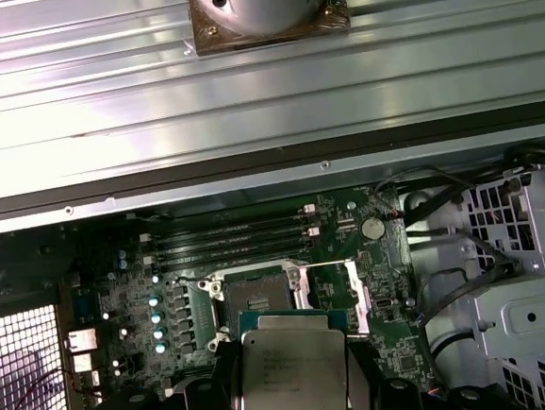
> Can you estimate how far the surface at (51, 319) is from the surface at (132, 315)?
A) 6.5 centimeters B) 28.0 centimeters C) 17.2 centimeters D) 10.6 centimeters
A
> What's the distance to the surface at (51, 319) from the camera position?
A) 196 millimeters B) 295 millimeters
B
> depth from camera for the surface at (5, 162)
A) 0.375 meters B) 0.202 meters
A
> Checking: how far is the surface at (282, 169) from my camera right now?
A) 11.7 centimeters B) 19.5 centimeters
B
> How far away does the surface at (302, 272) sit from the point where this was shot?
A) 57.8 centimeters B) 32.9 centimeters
B
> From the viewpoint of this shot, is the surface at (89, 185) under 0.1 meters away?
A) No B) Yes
A
